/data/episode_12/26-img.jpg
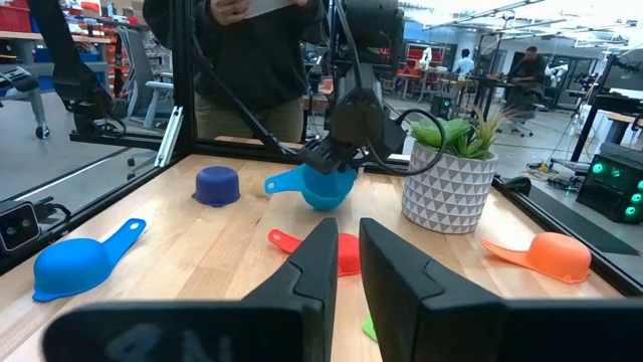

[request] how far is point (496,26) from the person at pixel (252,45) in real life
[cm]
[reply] 453.2
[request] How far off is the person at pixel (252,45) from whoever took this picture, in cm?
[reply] 82.1
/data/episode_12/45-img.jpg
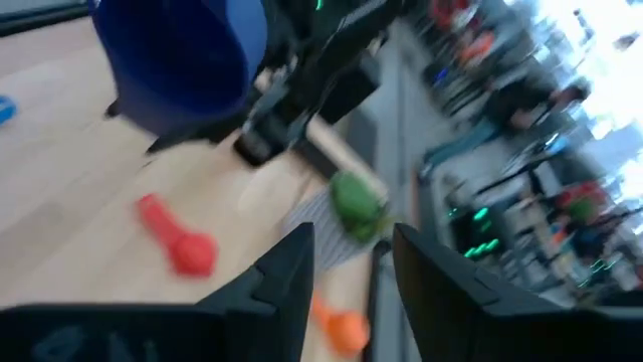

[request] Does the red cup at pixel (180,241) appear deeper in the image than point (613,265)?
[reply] No.
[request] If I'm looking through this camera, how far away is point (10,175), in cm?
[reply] 35.0
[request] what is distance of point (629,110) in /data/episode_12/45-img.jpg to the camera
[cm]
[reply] 360.3
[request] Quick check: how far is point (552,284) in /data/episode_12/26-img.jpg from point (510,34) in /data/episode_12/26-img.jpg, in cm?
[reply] 483.7
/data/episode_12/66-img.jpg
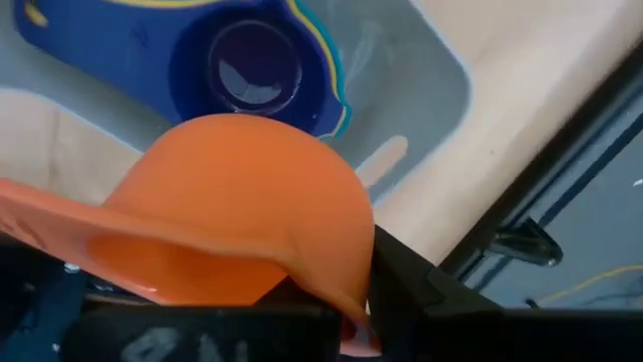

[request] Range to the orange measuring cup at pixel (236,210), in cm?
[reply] 6.7
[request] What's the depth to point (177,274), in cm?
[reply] 10.0
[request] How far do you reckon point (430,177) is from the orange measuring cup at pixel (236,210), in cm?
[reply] 22.7
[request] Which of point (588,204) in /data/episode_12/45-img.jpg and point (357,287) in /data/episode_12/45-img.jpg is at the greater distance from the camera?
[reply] point (588,204) in /data/episode_12/45-img.jpg
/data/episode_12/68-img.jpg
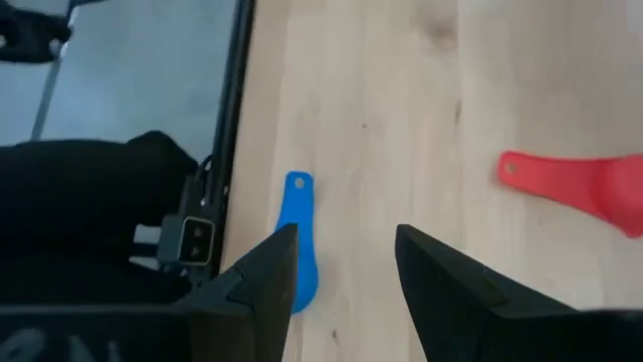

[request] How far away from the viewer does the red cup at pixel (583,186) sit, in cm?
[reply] 25.9
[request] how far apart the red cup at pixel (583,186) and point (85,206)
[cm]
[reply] 46.8
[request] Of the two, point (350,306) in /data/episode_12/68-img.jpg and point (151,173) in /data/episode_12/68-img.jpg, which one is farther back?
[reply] point (151,173) in /data/episode_12/68-img.jpg
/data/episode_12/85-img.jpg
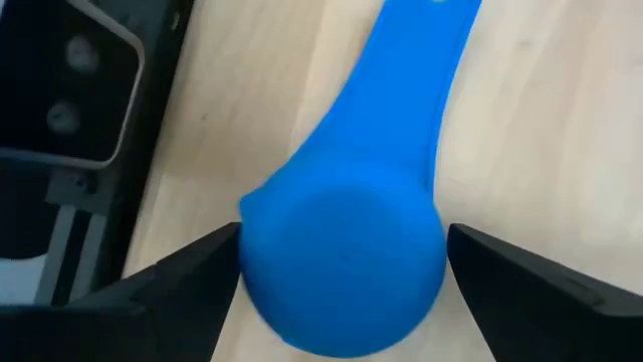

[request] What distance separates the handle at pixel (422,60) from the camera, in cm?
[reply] 11.2
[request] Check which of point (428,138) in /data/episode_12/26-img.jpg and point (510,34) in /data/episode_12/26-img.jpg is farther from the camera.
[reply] point (510,34) in /data/episode_12/26-img.jpg
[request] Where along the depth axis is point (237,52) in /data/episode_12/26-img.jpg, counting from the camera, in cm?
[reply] 81.8
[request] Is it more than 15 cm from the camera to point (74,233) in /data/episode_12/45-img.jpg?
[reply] Yes.
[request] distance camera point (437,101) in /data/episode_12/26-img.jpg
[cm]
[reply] 457.1
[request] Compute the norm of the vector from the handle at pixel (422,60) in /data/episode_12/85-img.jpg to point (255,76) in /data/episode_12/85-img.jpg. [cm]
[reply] 6.0
